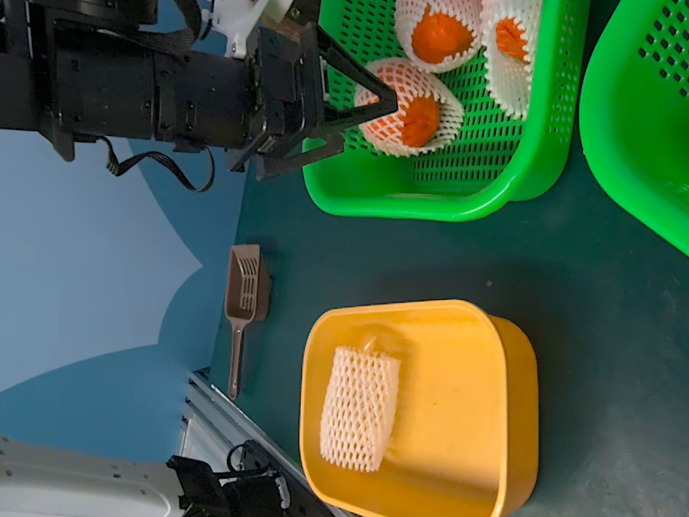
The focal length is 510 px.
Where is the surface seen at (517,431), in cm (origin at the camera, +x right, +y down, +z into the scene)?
(12.2, 11.4, 33.4)

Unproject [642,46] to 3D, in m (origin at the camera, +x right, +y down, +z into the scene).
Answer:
(0.164, -0.109, 0.261)

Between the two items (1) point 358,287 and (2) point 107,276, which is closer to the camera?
(1) point 358,287

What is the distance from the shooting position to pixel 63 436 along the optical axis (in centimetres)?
81.1

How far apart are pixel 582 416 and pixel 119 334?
69.2 cm

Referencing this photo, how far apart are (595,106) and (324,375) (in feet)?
1.13

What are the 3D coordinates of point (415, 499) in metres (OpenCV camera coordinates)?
(0.061, 0.193, 0.418)

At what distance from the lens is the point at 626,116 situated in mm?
265

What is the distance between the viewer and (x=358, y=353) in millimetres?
488

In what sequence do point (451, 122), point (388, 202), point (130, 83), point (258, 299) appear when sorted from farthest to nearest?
point (258, 299), point (451, 122), point (388, 202), point (130, 83)

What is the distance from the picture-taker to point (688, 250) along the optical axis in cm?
21.5

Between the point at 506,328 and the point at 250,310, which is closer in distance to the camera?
the point at 506,328

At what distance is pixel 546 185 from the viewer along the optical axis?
37.2 centimetres

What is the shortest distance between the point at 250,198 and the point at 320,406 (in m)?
0.40

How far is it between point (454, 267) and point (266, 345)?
1.130 ft

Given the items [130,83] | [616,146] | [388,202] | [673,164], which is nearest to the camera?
[616,146]

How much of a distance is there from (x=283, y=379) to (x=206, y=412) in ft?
0.72

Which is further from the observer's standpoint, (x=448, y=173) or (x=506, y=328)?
(x=448, y=173)

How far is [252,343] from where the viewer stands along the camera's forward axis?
2.474 ft

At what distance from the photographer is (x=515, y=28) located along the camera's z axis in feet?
1.05

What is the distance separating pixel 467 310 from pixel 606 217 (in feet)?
0.40

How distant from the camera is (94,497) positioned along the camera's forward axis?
0.47 m

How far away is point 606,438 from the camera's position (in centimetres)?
32.2
